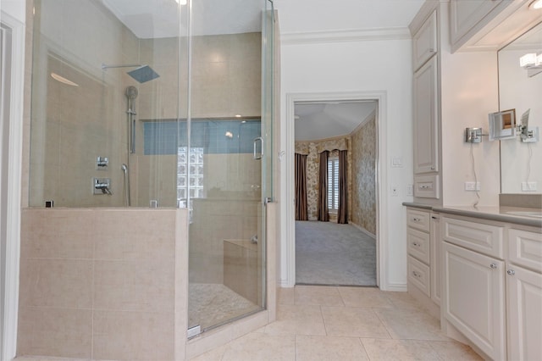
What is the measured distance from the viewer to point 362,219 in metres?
6.02

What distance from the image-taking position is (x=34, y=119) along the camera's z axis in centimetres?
161

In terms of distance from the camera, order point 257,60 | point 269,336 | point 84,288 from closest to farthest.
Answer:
point 84,288 → point 269,336 → point 257,60

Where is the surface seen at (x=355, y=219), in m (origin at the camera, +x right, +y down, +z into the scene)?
(2.25, 1.05, 6.59)

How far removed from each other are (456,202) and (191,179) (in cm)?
221

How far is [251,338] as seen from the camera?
5.49 ft

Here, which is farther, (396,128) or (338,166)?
(338,166)

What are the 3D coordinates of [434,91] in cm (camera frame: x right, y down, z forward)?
(145, -79, 218)

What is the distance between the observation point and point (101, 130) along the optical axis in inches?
86.4

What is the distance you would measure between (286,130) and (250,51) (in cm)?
88

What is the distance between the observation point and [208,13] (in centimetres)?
226

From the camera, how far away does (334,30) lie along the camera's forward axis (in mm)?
2641

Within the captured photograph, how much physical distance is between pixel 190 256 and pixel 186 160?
773 mm

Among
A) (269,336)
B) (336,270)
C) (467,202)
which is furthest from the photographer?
(336,270)

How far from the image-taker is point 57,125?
5.87ft

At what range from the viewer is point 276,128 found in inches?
94.2

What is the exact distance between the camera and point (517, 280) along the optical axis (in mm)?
1178

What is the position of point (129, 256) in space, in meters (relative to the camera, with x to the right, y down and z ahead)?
(-0.82, 0.44, 1.44)

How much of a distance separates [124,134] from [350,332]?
2.54 m

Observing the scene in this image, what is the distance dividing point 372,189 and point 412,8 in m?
3.59

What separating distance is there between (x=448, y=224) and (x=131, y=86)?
9.54ft

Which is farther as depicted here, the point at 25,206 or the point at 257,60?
the point at 257,60

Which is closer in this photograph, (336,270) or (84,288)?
(84,288)
